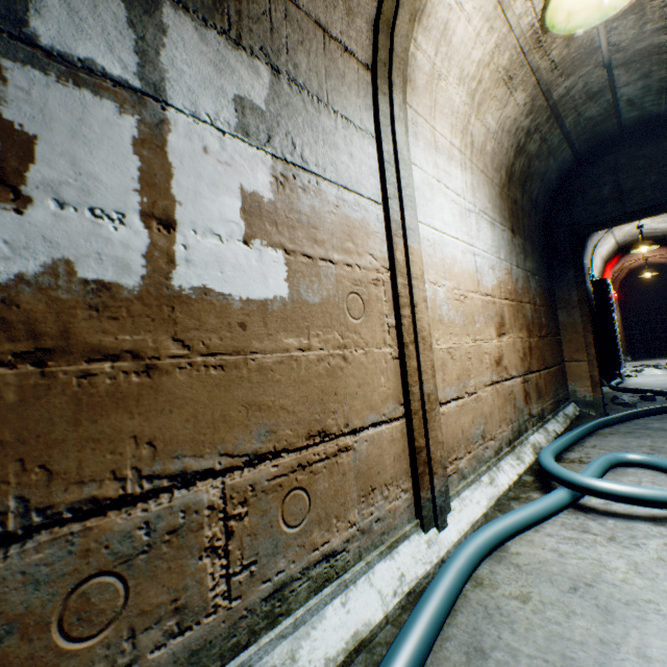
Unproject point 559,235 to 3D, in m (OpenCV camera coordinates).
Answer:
(2.77, -1.21, 4.09)

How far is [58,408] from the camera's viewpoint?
0.65 metres

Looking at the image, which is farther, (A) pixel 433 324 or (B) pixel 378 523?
(A) pixel 433 324

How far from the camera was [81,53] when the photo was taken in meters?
0.76

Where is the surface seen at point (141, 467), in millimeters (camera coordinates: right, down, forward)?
(-428, 298, 742)

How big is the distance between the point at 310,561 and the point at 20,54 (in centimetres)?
144

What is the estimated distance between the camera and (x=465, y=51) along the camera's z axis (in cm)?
211

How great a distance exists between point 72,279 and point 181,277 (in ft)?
0.74

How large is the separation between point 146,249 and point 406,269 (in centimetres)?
112

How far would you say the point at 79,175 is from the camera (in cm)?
73

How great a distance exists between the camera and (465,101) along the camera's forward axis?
2.30 meters

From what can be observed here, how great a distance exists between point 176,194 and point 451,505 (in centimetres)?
175

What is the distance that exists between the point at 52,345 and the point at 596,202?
5.03 metres

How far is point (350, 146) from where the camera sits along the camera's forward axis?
1454 millimetres

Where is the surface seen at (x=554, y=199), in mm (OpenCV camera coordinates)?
(2734, -1653, 4117)

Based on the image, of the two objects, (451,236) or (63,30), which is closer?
(63,30)

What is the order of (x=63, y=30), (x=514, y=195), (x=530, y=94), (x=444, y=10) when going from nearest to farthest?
(x=63, y=30), (x=444, y=10), (x=530, y=94), (x=514, y=195)

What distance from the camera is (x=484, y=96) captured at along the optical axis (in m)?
2.43

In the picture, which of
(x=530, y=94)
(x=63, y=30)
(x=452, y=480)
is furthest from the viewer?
(x=530, y=94)

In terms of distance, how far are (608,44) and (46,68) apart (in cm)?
363

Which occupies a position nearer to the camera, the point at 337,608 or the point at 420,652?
the point at 420,652

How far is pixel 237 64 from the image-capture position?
1.07 meters

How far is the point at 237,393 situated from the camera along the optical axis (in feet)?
3.05
